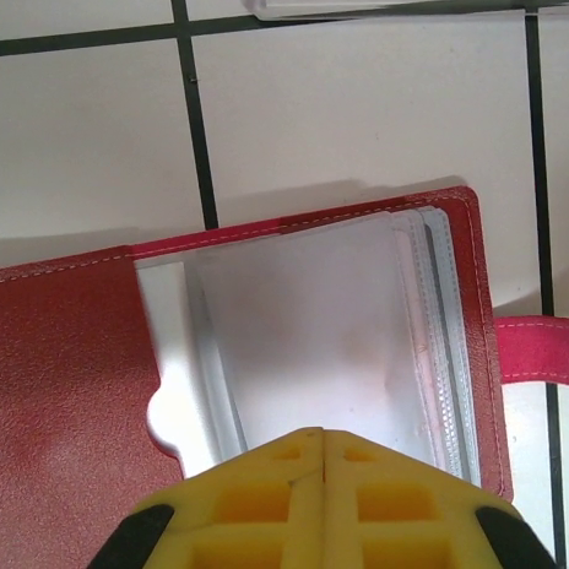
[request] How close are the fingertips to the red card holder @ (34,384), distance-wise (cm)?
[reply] 8.6 cm
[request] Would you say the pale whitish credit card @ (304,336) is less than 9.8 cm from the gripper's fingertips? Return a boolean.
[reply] true
